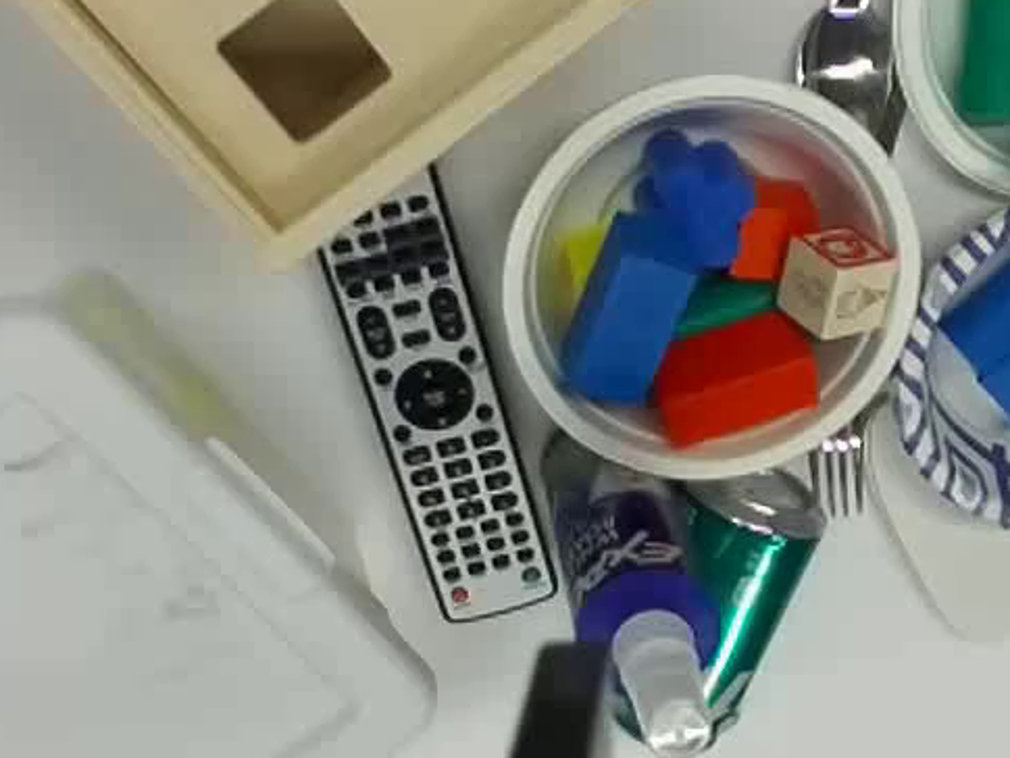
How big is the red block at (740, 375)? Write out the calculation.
True size ≈ 6.1 cm
Edge pixels: (657, 401), (813, 354)
Apparent size = √((813 − 657)² + (401 − 354)²) = 163 px
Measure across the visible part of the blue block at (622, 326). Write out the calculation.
True size ≈ 6.8 cm
Edge pixels: (593, 398), (666, 223)
Apparent size = √((666 − 593)² + (398 − 223)²) = 190 px
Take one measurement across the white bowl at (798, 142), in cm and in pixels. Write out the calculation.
True size ≈ 15.0 cm
Edge pixels: (646, 471), (775, 84)
Apparent size = √((775 − 646)² + (471 − 84)²) = 408 px
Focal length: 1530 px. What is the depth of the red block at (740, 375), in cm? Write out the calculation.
Depth = focal length × true size / apparent size = 1530 × 6.1 / 163 = 57.3 cm
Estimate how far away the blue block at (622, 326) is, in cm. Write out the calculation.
Depth = focal length × true size / apparent size = 1530 × 6.8 / 190 = 54.8 cm
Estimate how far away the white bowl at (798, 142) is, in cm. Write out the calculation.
Depth = focal length × true size / apparent size = 1530 × 15.0 / 408 = 56.2 cm
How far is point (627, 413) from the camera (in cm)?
58.8
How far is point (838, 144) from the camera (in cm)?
54.8
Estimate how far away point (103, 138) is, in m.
0.55
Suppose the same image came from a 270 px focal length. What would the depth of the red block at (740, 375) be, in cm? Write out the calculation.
Depth = focal length × true size / apparent size = 270 × 6.1 / 163 = 10.1 cm
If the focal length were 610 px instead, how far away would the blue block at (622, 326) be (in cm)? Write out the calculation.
Depth = focal length × true size / apparent size = 610 × 6.8 / 190 = 21.8 cm
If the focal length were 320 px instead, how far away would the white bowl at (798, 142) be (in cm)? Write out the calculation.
Depth = focal length × true size / apparent size = 320 × 15.0 / 408 = 11.8 cm
